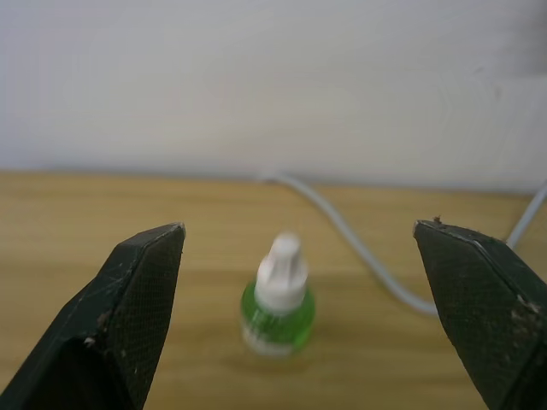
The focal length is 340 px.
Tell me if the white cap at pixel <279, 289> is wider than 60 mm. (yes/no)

No.

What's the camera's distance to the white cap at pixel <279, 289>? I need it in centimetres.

16.6 cm.

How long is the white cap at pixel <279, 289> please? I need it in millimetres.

41 mm.

